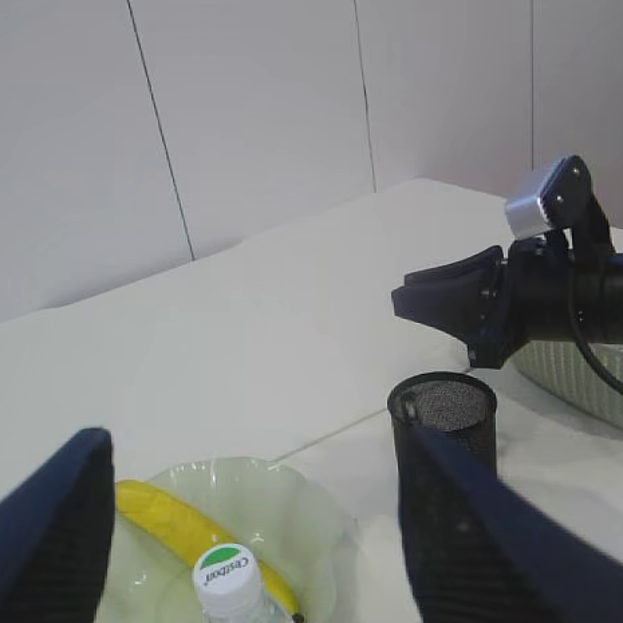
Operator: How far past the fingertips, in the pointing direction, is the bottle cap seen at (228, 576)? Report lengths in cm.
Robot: ~14.5cm
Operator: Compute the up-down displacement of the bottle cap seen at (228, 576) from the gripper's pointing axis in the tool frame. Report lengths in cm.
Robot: down by 16.3cm
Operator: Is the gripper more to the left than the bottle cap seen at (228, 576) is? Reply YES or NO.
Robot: NO
